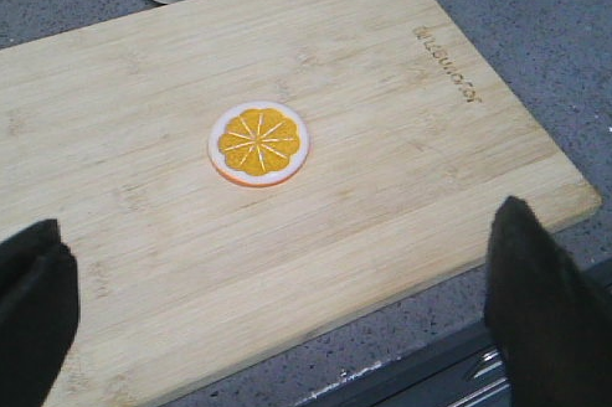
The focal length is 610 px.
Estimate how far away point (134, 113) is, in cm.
35.6
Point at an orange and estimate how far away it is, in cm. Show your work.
Location: (260, 144)
Opposite edges: (209, 143), (308, 143)
Size in pixels = 308 − 209 = 99 px
Real size ≈ 5.6 cm
Distance = focal length × real size ÷ size in pixels = 610 × 5.6 ÷ 99 = 34.5 cm
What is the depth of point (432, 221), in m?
0.319
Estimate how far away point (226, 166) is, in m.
0.331
